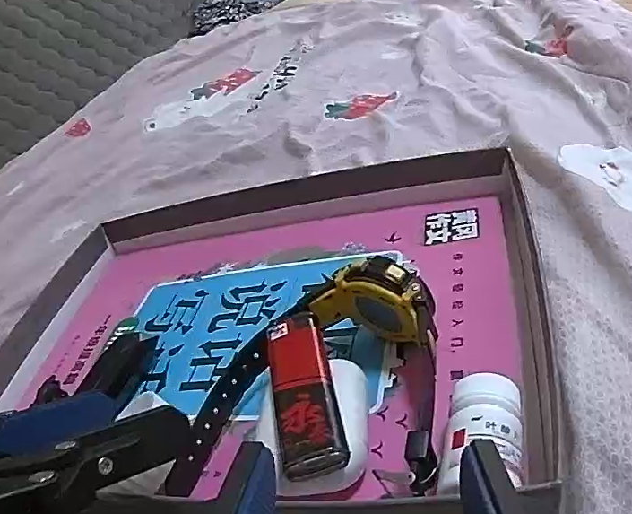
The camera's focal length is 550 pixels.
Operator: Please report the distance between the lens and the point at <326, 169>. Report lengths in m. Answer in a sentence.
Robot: Relative to the camera, the point at <326, 169> sits at a depth of 0.431 meters.
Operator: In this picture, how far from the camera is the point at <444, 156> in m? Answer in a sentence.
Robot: The depth of the point at <444, 156> is 0.323 meters.
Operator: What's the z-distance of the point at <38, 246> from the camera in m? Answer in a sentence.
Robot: Relative to the camera, the point at <38, 246> sits at a depth of 0.481 meters.
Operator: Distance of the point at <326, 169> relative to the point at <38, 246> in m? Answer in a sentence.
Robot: Taking depth into account, the point at <38, 246> and the point at <326, 169> are 0.283 meters apart.
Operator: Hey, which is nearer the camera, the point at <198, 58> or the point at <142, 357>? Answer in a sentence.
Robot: Of the point at <198, 58> and the point at <142, 357>, the shallower in depth is the point at <142, 357>.
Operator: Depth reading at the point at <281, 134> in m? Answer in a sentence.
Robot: Looking through the camera, the point at <281, 134> is about 0.510 meters away.
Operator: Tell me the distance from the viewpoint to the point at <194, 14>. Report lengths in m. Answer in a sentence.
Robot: The range from the camera to the point at <194, 14> is 1.405 meters.
